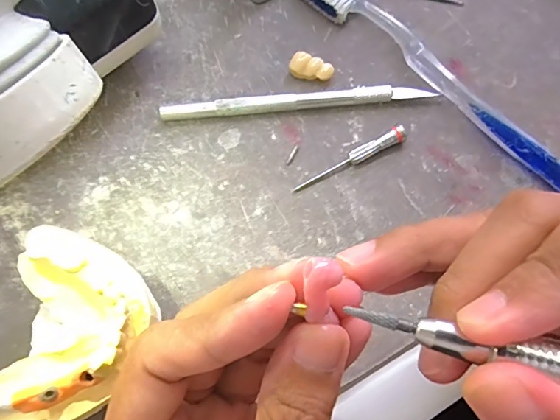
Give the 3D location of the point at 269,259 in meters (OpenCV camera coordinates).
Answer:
(-0.005, 0.022, 0.195)

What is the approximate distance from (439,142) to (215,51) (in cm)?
12.7

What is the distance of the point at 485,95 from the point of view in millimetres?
219

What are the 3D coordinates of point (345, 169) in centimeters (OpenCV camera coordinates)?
(3.2, -2.0, 20.8)

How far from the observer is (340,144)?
0.701 ft

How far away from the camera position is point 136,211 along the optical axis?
20.4 cm

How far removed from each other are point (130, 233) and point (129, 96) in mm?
76

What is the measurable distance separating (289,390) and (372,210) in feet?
0.36

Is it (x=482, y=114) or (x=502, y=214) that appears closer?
(x=502, y=214)

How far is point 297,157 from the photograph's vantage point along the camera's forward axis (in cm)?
21.1

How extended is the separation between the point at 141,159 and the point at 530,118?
0.642ft

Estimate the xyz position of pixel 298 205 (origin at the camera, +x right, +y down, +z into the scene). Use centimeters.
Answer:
(0.9, -0.2, 20.3)

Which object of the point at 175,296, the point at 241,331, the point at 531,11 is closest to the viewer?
the point at 241,331

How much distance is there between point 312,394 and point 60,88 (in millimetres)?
98

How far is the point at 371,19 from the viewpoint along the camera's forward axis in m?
0.23

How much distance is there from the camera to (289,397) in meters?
0.11

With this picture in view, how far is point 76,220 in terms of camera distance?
204 millimetres

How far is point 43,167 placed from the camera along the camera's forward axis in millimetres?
214

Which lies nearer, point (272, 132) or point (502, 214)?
point (502, 214)

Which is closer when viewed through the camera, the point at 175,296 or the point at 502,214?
the point at 502,214

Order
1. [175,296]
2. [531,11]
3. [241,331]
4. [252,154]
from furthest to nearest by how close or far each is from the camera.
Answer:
1. [531,11]
2. [252,154]
3. [175,296]
4. [241,331]

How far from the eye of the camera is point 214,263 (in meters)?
0.20

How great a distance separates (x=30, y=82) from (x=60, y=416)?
0.392 feet
